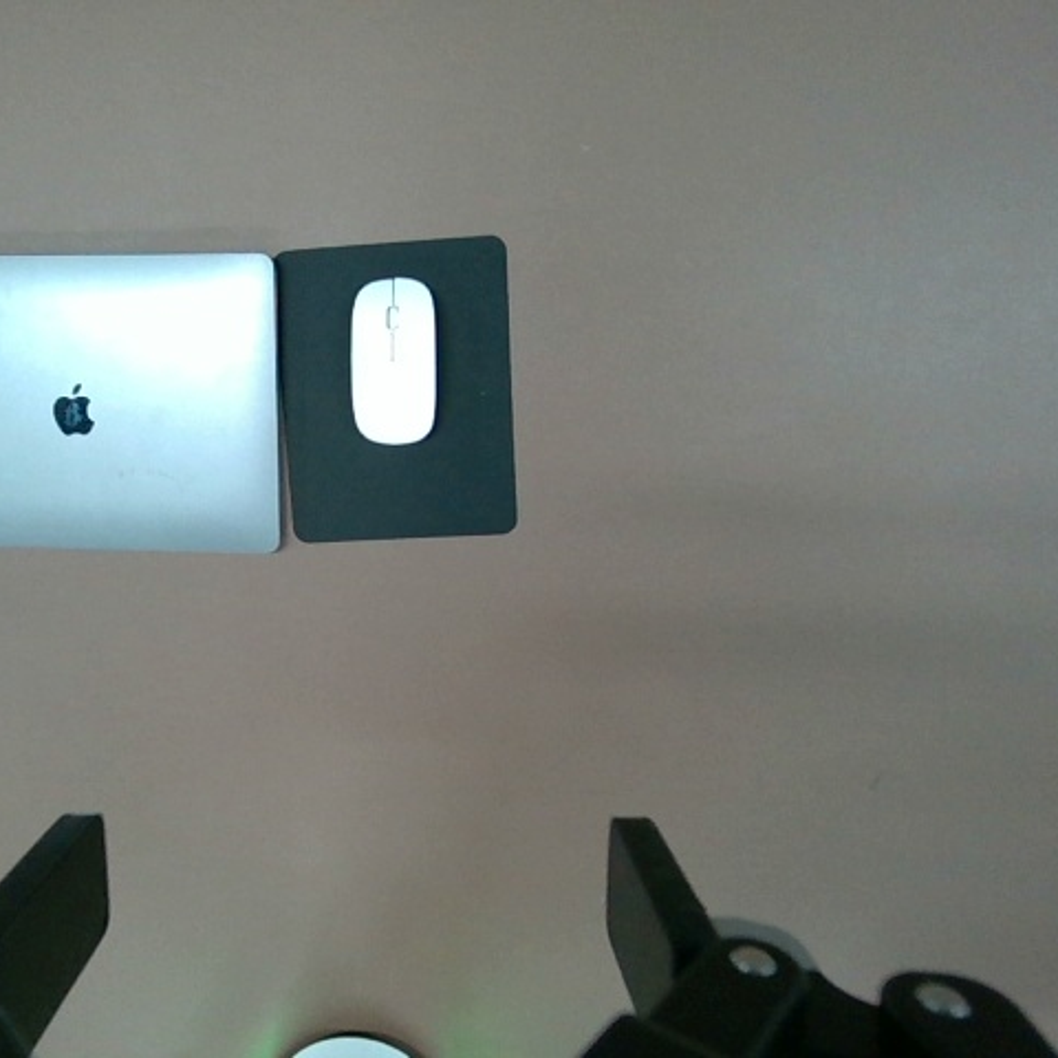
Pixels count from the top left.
(1) Switching this landscape shot to portrait by rotating it 90 degrees to the left, is the silver laptop below or above the mouse?
(1) above
(2) below
Solution: (2)
(2) If this photo were printed on thin paper and viewed through the back against a light, would the silver laptop appear to the left or right of the mouse?
(1) left
(2) right
Solution: (2)
(3) In a smallest-to-largest lineup, would putting the mouse before the silver laptop be a mistake?
(1) no
(2) yes
Solution: (1)
